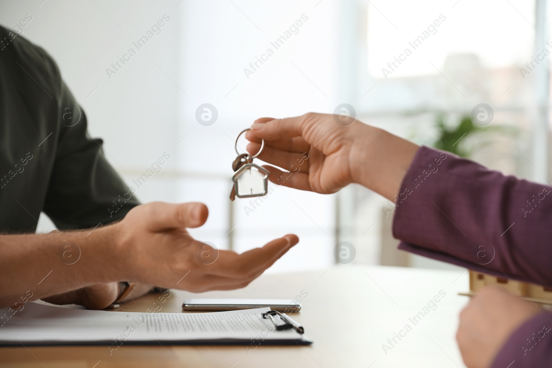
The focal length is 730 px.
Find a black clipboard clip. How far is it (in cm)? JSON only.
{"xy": [283, 321], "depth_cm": 74.9}
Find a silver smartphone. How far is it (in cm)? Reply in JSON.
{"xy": [240, 305], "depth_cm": 85.6}
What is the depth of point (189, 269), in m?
0.672
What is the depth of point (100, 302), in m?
0.843
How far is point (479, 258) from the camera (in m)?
0.646
